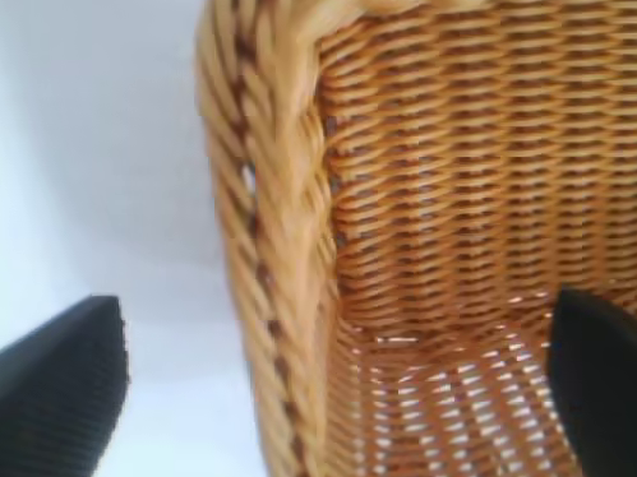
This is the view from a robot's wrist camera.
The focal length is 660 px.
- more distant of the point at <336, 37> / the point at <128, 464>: the point at <128, 464>
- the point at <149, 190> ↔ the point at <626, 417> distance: 16.4 cm
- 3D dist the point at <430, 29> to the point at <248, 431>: 16.9 cm
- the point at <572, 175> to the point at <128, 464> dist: 20.0 cm
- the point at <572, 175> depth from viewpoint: 23.2 cm
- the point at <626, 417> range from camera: 9.6 cm
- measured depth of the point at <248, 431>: 27.0 cm
